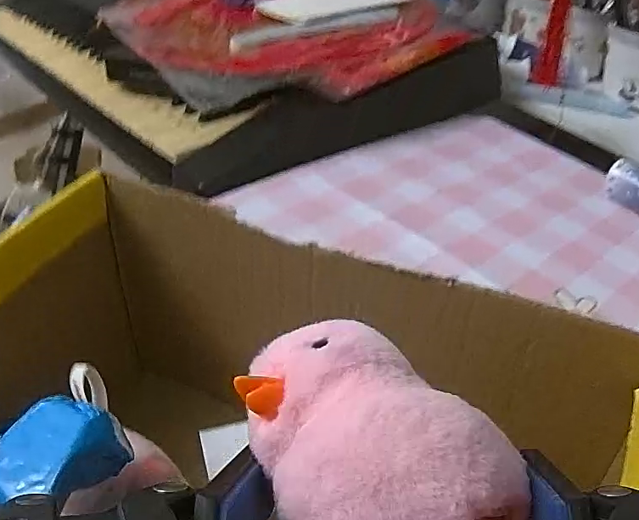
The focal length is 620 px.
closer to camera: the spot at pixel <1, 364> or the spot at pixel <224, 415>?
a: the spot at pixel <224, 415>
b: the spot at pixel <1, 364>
b
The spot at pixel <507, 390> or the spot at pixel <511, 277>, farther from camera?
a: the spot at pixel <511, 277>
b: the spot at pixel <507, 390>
a
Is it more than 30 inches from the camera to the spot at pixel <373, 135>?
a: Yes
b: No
b
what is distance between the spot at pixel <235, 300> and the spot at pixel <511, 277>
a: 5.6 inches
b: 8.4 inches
b
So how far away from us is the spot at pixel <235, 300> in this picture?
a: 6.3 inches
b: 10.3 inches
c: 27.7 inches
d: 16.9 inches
b
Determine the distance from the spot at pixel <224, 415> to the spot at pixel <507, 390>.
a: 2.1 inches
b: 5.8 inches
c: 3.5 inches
b
